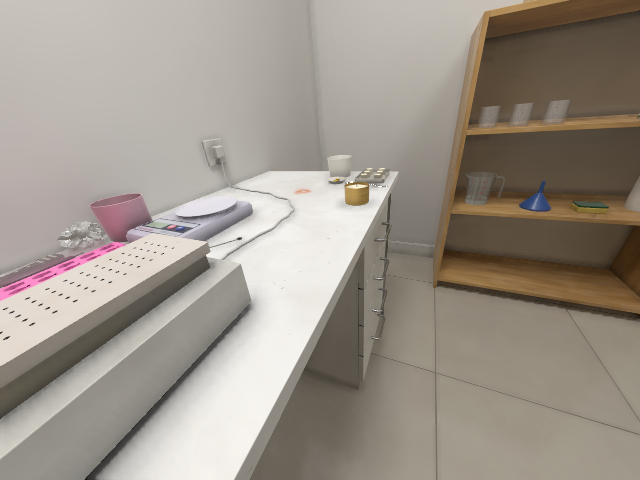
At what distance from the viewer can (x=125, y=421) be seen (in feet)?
0.565

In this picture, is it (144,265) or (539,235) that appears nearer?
(144,265)

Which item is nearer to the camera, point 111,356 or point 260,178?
point 111,356

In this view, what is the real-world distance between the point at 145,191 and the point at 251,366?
0.636m

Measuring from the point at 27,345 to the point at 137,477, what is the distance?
113 mm

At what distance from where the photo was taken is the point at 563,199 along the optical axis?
1.147 m

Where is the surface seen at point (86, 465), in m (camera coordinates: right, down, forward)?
(-0.155, 0.150, 0.153)

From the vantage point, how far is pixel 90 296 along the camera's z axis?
0.185m

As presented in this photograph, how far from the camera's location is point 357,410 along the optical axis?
0.845 metres

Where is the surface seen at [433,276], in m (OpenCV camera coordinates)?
(0.709, 0.228, 1.438)

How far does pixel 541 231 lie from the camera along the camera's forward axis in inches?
52.52

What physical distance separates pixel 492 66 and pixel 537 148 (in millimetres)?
468

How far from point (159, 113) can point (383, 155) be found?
1.222 meters

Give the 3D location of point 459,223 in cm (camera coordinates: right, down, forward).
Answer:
(90.2, -10.7, 148.8)

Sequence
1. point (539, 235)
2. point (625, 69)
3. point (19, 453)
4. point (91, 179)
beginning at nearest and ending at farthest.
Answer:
point (19, 453) → point (91, 179) → point (625, 69) → point (539, 235)

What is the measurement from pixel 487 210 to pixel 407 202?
519 mm

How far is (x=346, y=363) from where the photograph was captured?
85.5 centimetres

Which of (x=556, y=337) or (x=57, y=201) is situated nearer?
(x=57, y=201)

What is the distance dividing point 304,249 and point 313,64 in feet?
4.813

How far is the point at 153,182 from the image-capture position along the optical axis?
2.127ft

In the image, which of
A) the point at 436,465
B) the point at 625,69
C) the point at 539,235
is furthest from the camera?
the point at 539,235

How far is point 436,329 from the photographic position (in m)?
1.126

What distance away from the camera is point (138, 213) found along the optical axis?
1.658 ft
